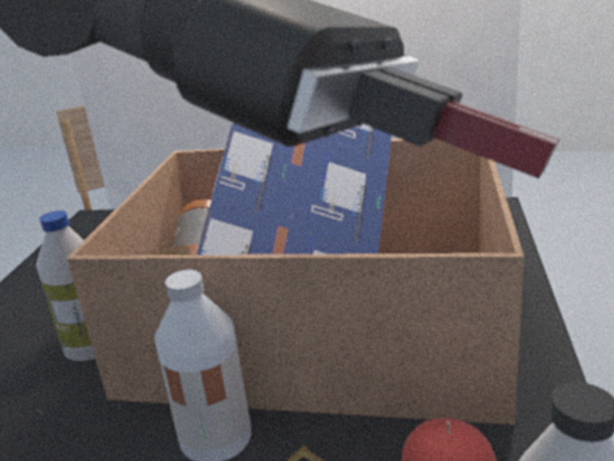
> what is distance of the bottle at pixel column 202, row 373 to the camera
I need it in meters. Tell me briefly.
About 0.517 metres from the camera.
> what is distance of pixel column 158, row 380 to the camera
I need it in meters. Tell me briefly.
About 0.624 metres from the camera.
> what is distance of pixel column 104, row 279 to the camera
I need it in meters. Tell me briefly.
About 0.577 metres from the camera.
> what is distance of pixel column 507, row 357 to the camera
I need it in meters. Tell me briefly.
About 0.546 metres from the camera.
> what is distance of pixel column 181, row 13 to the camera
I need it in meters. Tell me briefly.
About 0.261 metres from the camera.
